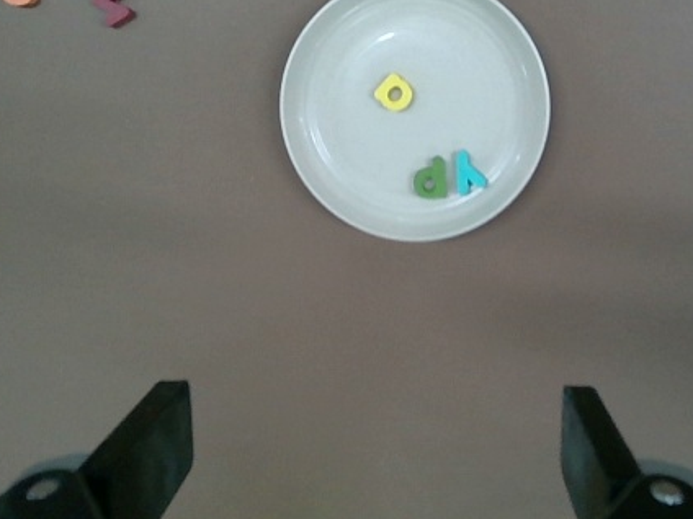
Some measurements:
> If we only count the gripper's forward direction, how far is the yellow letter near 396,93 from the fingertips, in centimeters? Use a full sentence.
The axial distance from the jaws to the yellow letter near 396,93 is 33.0 centimeters.
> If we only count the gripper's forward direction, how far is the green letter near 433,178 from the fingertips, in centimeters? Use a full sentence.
The axial distance from the jaws to the green letter near 433,178 is 33.1 centimeters.
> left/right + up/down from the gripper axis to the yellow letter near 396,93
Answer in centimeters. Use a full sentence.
Move the gripper 0.7 centimeters to the left and 7.9 centimeters up.
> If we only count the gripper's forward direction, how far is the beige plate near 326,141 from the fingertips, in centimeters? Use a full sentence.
The axial distance from the jaws to the beige plate near 326,141 is 33.3 centimeters.
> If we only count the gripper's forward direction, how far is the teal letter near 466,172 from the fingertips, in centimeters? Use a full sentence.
The axial distance from the jaws to the teal letter near 466,172 is 32.8 centimeters.
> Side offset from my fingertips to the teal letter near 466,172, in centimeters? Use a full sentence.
The lateral shift required before the jaws line up with the teal letter near 466,172 is 4.6 centimeters to the right.
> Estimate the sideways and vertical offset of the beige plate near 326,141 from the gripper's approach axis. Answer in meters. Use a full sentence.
Move the gripper 0.062 meters to the left and 0.043 meters up.
